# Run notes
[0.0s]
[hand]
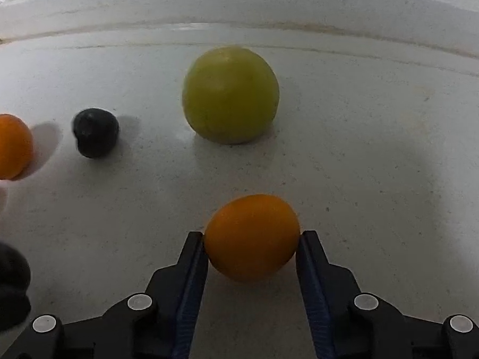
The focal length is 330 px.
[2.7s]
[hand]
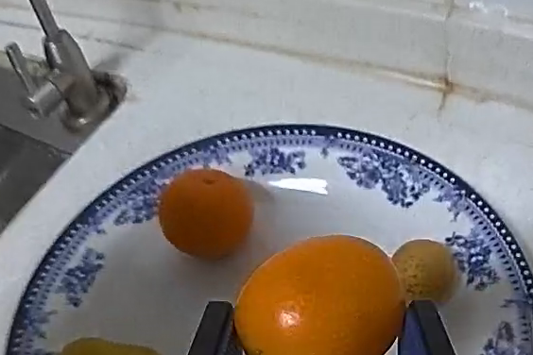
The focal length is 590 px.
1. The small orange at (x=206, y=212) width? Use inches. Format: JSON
{"answer_in": 1.7}
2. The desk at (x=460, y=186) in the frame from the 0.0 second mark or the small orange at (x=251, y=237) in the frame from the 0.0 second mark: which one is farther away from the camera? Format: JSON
{"answer": "desk"}
